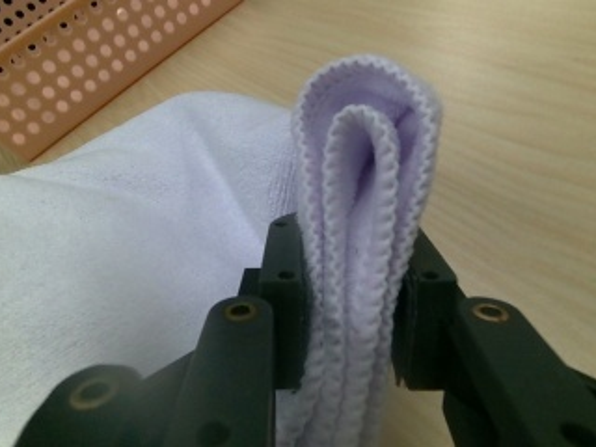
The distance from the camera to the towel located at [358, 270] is 8.5 centimetres.
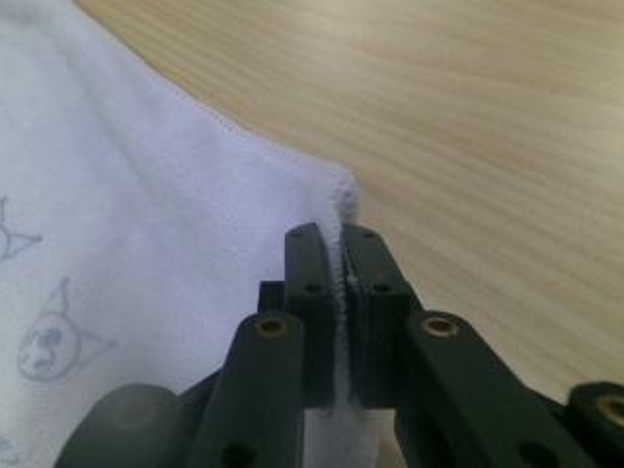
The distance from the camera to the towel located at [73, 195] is 15.3 centimetres.
